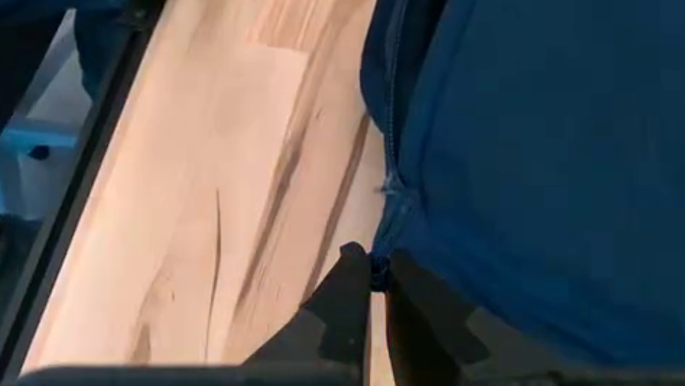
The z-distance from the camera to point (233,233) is 253 millimetres.
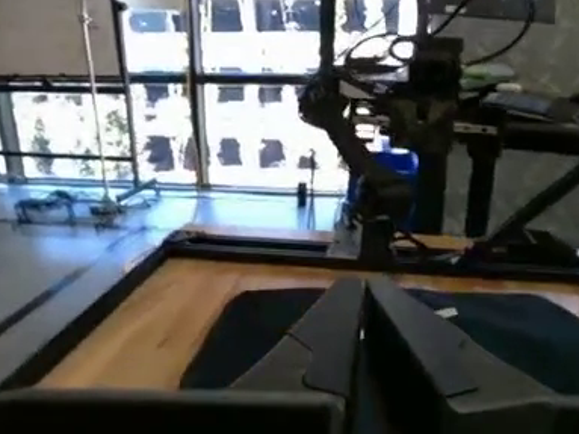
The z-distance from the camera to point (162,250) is 869 millimetres.
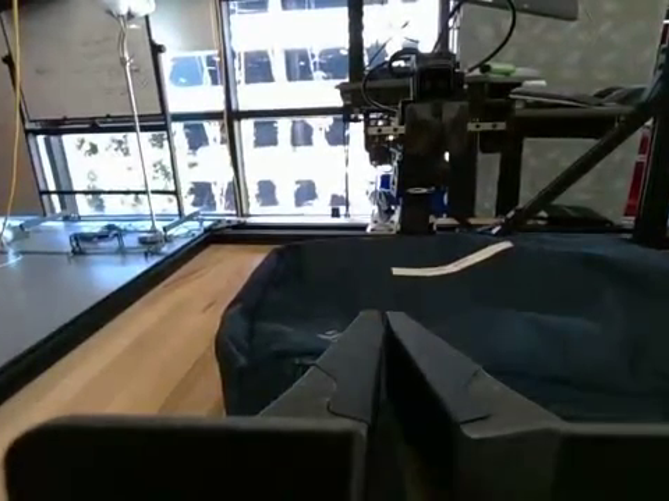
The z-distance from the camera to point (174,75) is 3210 millimetres.
